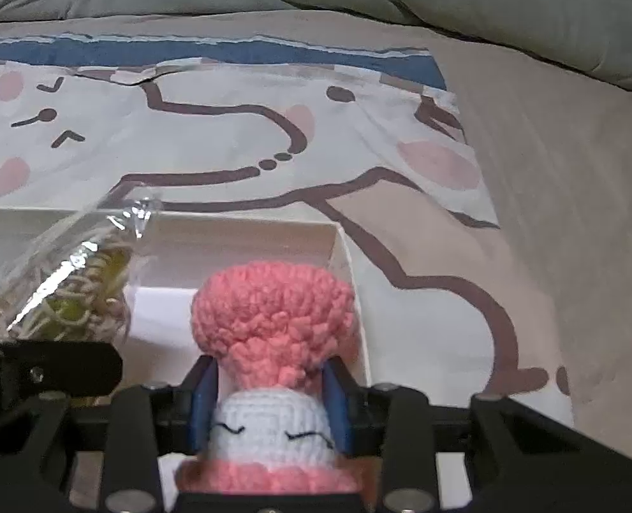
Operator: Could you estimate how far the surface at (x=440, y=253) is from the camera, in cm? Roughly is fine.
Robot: About 26 cm from the camera.
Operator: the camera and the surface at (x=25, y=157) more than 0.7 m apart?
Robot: no
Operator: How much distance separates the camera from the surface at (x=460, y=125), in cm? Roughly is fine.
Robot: Its depth is about 37 cm.
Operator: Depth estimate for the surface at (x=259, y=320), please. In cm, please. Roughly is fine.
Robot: 14 cm.
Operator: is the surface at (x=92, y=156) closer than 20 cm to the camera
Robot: no
